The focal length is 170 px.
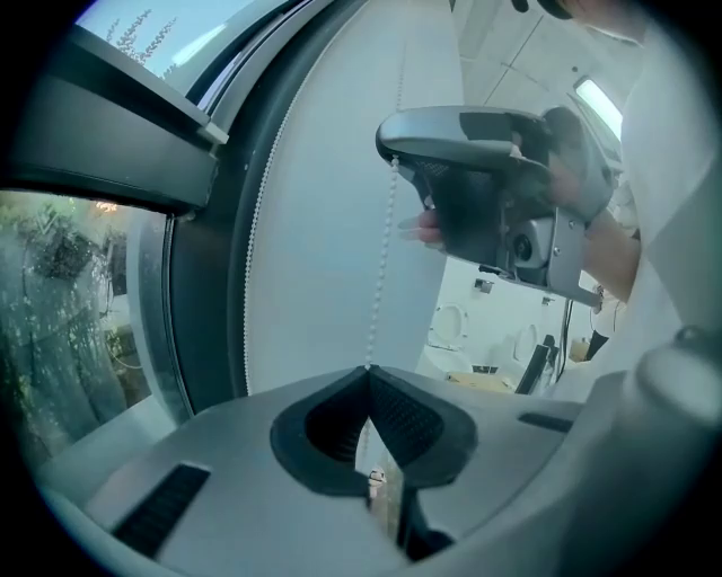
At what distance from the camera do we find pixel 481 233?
4.04 inches

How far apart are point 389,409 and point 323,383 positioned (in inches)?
1.52

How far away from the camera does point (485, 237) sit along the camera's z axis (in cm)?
10.2

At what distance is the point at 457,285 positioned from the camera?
5.300 ft

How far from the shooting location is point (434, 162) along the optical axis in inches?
3.28

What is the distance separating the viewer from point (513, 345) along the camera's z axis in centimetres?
155.2

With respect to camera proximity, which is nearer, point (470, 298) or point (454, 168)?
point (454, 168)

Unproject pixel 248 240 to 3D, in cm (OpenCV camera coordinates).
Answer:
(-13.7, -5.5, 17.7)

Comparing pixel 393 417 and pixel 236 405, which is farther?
pixel 393 417

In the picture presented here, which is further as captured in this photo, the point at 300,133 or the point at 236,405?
the point at 300,133

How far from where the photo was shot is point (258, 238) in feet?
0.628

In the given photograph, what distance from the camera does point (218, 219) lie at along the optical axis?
0.153 metres

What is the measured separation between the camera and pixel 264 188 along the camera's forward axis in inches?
7.03

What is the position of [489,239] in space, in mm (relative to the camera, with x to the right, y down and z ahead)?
(89, -33, 102)

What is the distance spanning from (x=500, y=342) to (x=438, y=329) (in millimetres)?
876

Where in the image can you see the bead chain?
(381,269)

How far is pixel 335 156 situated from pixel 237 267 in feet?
0.590

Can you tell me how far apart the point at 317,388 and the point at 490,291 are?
2020 mm
